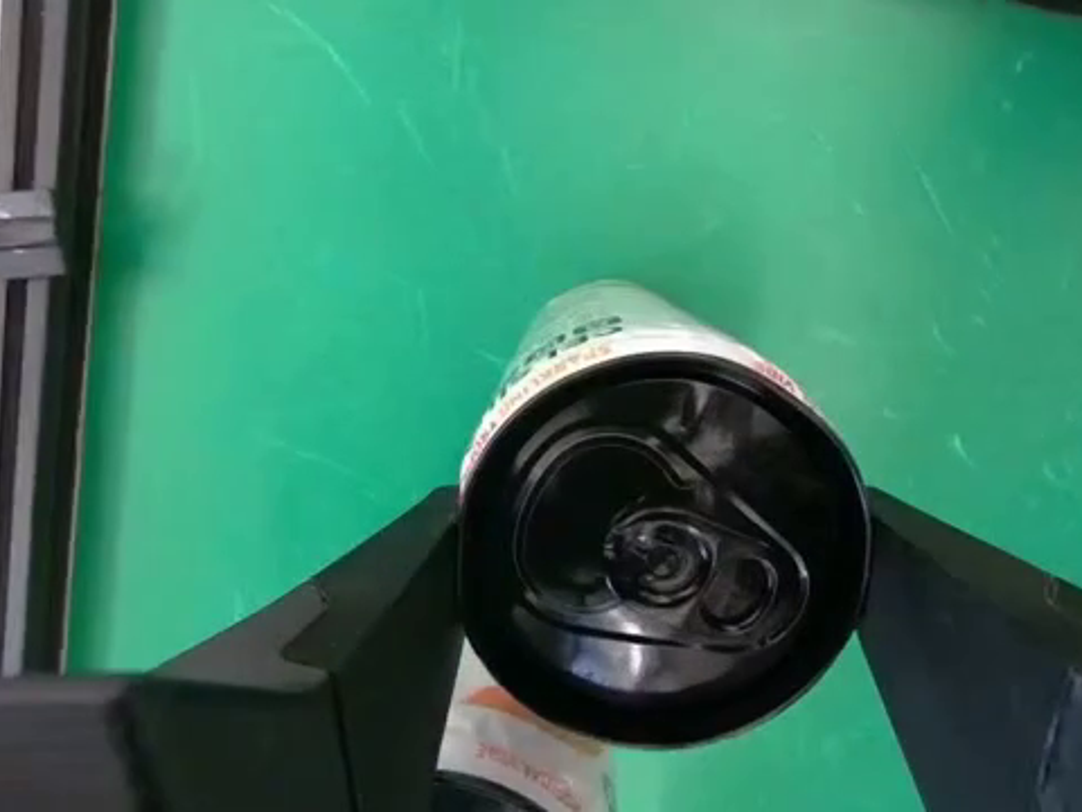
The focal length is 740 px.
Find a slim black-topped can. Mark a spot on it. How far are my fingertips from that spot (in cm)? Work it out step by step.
Where the fingertips would meet: at (679, 533), depth ≈ 10.9 cm
Slim black-topped can: at (666, 519), depth ≈ 9.1 cm
Forward = object depth − fingertip depth = 9.1 − 10.9 = -1.8 cm
Right of the fingertips ≈ -0.3 cm
Down from the fingertips ≈ -0.5 cm
Straight-line distance = √(forward² + right² + down²) = √((-1.8)² + (-0.3)² + (-0.5)²) = 1.9 cm
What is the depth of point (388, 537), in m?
0.086
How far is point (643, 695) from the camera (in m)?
0.096
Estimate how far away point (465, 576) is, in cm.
9.3
